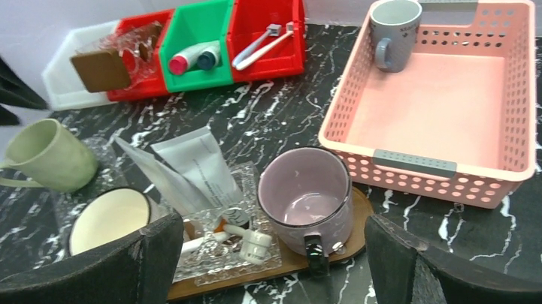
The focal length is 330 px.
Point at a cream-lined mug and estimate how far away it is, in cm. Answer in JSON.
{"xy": [108, 218], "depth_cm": 32.5}
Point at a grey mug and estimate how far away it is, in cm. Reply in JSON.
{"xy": [393, 31], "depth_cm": 44.2}
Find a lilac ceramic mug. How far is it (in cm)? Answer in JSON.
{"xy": [305, 195], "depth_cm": 37.7}
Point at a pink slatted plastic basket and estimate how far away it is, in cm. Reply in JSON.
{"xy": [451, 90], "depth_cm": 47.0}
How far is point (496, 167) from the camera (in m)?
0.389
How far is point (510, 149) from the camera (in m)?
0.358
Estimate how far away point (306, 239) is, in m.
0.283
